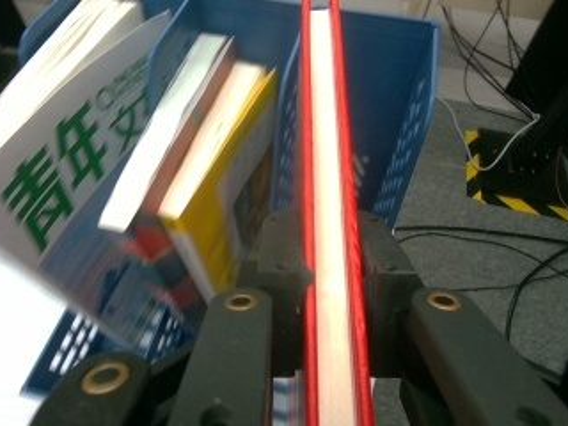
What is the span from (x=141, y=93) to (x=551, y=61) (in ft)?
4.278

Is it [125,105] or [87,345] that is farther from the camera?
[87,345]

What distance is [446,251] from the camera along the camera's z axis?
117.4cm

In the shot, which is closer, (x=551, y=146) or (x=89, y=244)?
(x=89, y=244)

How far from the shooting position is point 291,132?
0.266m

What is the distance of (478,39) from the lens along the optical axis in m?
1.514

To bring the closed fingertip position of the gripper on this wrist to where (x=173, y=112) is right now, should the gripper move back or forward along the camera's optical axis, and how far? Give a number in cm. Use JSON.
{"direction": "forward", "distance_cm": 12.8}

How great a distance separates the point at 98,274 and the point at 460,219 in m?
1.168

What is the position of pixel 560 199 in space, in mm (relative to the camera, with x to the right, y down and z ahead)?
(911, -44, 1261)

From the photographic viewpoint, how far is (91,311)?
309mm

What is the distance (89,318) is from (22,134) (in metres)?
0.166

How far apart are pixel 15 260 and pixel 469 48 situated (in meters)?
1.759

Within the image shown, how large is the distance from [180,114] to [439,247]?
3.605 ft

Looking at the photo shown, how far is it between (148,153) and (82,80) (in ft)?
0.223

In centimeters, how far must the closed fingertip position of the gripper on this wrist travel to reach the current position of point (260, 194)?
25.8

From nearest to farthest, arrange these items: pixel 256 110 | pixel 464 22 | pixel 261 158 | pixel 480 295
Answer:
pixel 256 110
pixel 261 158
pixel 480 295
pixel 464 22

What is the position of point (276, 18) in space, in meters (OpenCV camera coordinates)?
(-0.005, -0.134, 0.264)

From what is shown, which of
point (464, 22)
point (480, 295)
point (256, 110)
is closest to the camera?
point (256, 110)

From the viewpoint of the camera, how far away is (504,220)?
4.031 ft

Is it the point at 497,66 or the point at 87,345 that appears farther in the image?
the point at 497,66

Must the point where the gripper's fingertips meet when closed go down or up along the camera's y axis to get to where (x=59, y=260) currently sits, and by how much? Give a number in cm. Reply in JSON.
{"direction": "down", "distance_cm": 2.5}

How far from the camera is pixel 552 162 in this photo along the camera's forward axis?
1.326m

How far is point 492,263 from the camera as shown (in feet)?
3.791

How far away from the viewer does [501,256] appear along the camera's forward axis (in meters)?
1.166

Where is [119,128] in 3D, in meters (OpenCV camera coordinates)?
(-0.119, -0.061, 0.280)

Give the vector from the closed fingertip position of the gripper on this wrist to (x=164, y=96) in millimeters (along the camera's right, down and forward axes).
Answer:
(-86, -81, 135)

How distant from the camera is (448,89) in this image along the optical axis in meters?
1.540
